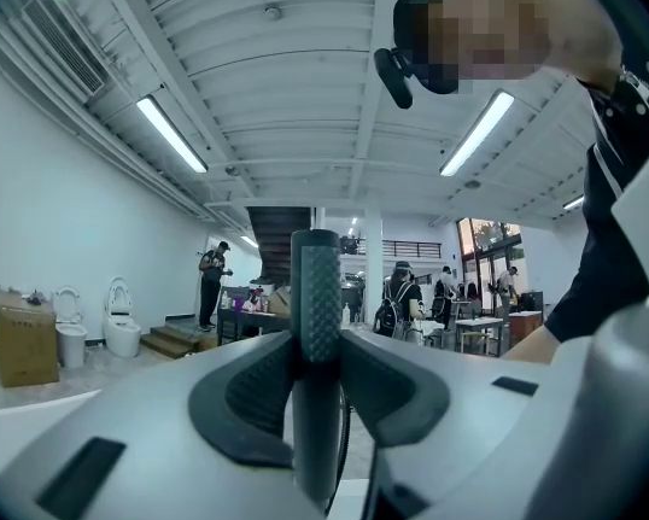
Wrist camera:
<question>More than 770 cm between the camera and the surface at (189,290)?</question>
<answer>no</answer>
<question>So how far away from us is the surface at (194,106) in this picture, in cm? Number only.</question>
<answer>108.7</answer>
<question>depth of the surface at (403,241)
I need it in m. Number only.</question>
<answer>6.985</answer>
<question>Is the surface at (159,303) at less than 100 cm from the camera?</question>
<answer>no</answer>
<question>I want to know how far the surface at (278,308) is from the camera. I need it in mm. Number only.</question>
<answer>2473</answer>
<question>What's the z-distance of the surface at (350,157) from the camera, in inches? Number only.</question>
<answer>81.6</answer>
